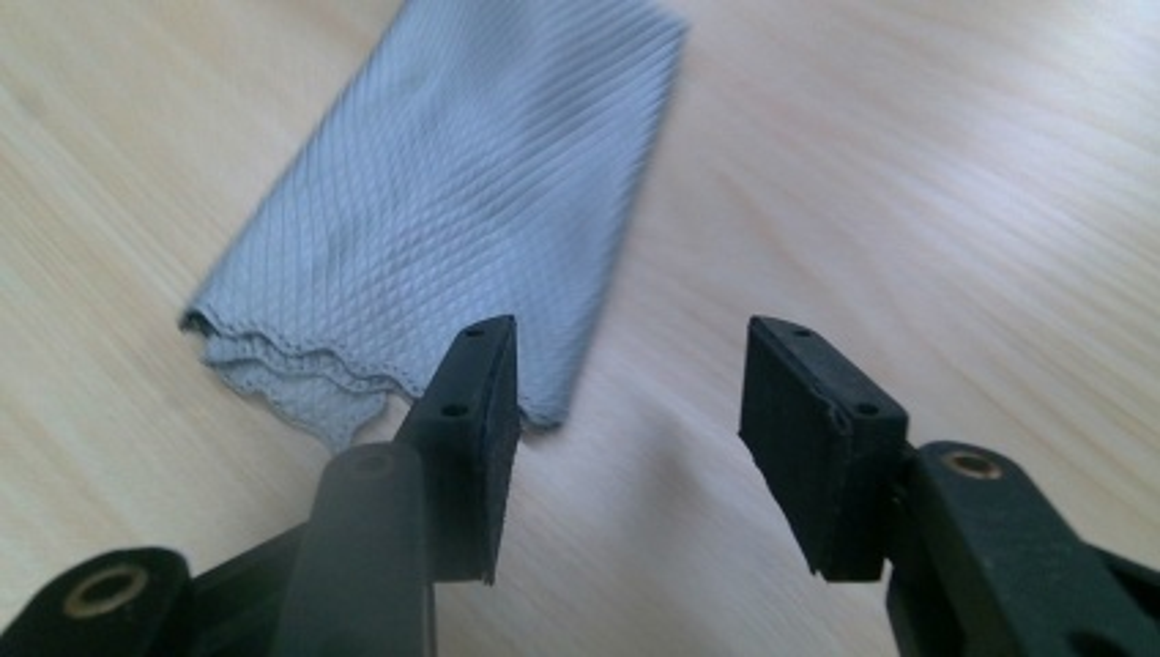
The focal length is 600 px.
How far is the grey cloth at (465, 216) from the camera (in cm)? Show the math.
Actual size ≈ 7.9 cm
Edges: (296, 162), (611, 264)
Size in the image = √((611 - 296)² + (264 - 162)²) = 331 px
Distance = focal length × actual size / size in the image = 600 × 7.9 / 331 = 14.3 cm
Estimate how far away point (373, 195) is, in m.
0.14
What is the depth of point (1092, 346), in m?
0.15
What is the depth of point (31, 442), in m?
0.11
